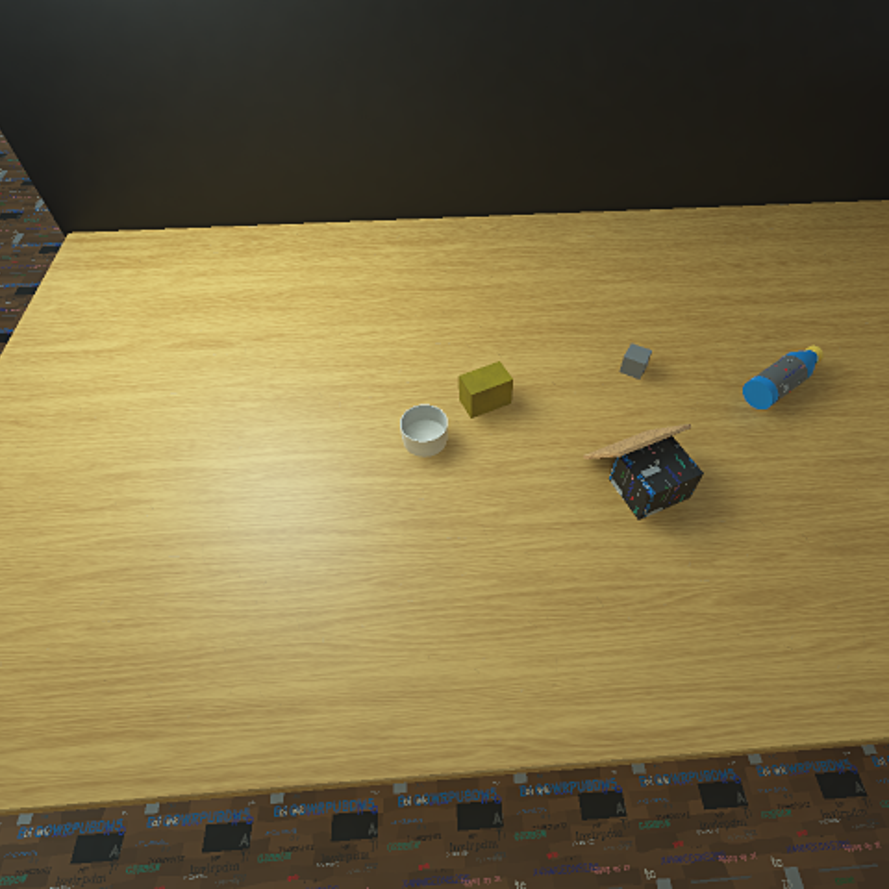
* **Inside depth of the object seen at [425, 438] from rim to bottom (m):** 0.034
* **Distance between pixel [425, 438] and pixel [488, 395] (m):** 0.118
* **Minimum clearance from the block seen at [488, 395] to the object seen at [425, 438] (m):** 0.047
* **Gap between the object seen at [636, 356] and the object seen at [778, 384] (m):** 0.154
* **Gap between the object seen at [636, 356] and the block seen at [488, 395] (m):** 0.200
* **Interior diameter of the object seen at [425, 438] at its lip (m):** 0.069
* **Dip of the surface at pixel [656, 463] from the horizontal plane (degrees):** 0
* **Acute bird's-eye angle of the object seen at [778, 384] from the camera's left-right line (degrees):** 36
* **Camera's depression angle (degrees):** 53
